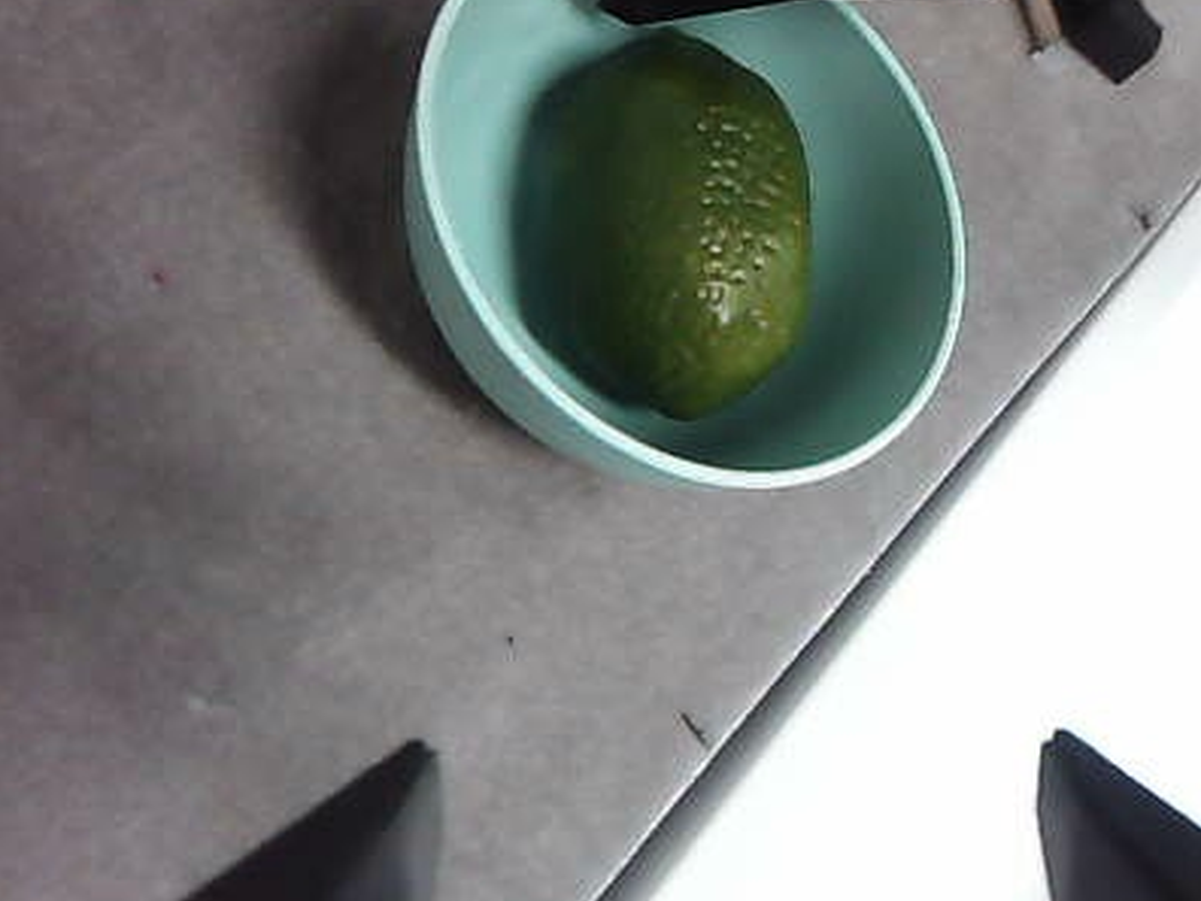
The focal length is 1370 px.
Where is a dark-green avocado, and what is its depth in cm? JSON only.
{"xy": [677, 226], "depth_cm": 26.4}
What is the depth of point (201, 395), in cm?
25.8
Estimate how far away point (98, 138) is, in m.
0.260
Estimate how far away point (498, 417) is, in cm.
29.0
